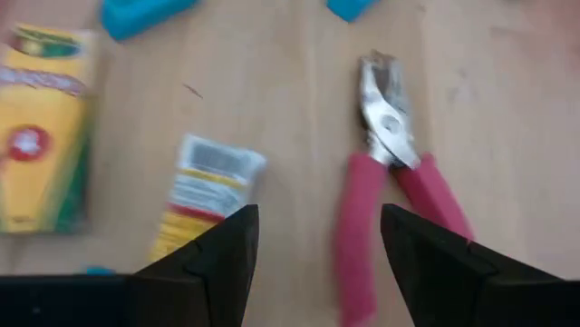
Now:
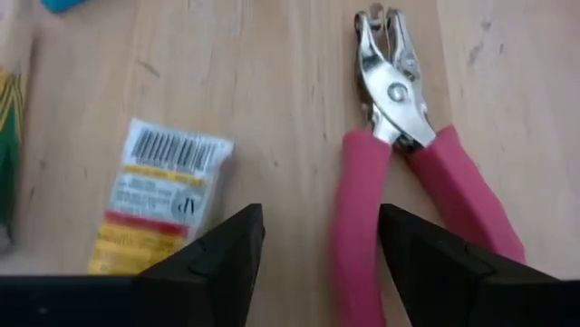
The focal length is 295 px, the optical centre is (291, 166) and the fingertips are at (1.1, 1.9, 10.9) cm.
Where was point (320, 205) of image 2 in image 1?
[328, 210]
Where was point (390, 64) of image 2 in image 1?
[385, 100]
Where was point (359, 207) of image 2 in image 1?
[359, 213]
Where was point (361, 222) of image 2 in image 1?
[358, 224]
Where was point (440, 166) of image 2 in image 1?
[419, 182]
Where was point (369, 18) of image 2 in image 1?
[371, 62]
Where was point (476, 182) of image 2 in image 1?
[444, 196]
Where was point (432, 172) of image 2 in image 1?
[413, 186]
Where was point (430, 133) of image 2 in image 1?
[414, 157]
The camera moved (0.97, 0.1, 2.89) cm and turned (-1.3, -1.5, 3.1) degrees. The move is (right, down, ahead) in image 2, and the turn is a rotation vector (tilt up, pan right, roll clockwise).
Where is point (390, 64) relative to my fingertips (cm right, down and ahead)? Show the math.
In image 1: (385, 100)
Lens distortion: small
With the camera's turn undone = (385, 100) rotated by (1.3, 1.5, -3.1) degrees = (390, 87)
Disparity in y = 87 − 64 = 23 px
Pixels from centre = 87 − 166 = -79 px
Depth = (focal length × move down − pixels from centre × move ahead) ÷ disparity = (295 × 0.1 − (-79) × 2.89) ÷ 23 = (29.5 − (-228.31)) ÷ 23 = 257.81 ÷ 23 = 11.2 cm
Right of the camera = (x − centre x) × depth ÷ focal length = (390 − 291) × 11.2 ÷ 295 = 3.8 cm
Down from the camera = (y − centre y) × depth ÷ focal length = (64 − 166) × 11.2 ÷ 295 = -3.9 cm
From the fingertips = (right, down, depth) − fingertips = (3.8, -3.9, 11.2) − (1.1, 1.9, 10.9) = (2.7, -5.8, 0.3) cm
Between the fingers? no
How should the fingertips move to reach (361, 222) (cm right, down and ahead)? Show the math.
In image 1: (358, 224)
Lens distortion: small
With the camera's turn undone = (358, 224) rotated by (1.3, 1.5, -3.1) degrees = (369, 214)
Disparity in x = 369 − 361 = 8 px, too small to triangulate
Depth ≈ 9.2 cm
Right of the camera = (x − centre x) × depth ÷ focal length = (361 − 291) × 9.2 ÷ 295 = 2.2 cm
Down from the camera = (y − centre y) × depth ÷ focal length = (222 − 166) × 9.2 ÷ 295 = 1.7 cm
From the fingertips = (right, down, depth) − fingertips = (2.2, 1.7, 9.2) − (1.1, 1.9, 10.9) = (1.1, -0.2, -1.7) cm
Between the fingers? yes
